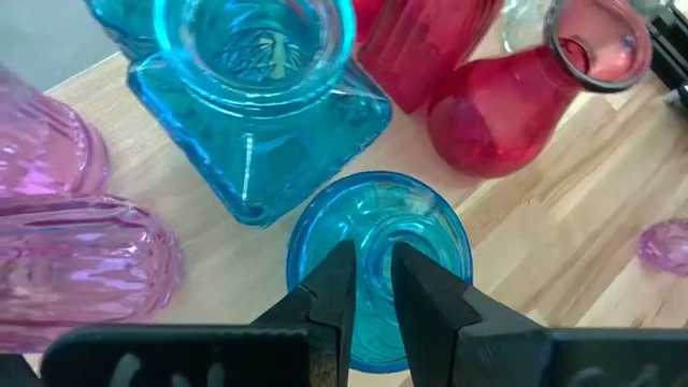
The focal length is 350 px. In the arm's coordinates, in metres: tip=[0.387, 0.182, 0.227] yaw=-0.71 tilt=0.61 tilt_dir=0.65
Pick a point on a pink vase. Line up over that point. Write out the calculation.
Pink vase: pixel (54, 152)
Where the gripper would land: (322, 275)
Gap right in the picture: about -0.136 m
Gap up in the picture: about 0.049 m
Picture right, in the arm's axes = (cos(yaw), sin(yaw)) = (cos(-0.71), sin(-0.71)) = (0.758, -0.652)
Picture up, in the arm's axes = (-sin(yaw), cos(yaw)) = (0.652, 0.758)
Move = gap right * picture right + gap up * picture up = -0.136 * (0.758, -0.652) + 0.049 * (0.652, 0.758) = (-0.071, 0.126) m
Target = tip + move = (0.387, 0.182) + (-0.071, 0.126) = (0.316, 0.308) m
Length of the move = sqrt((-0.071)^2 + 0.126^2) = 0.145 m
Lined up before the move (within 0.02 m)? 0.145 >= 0.02, so no
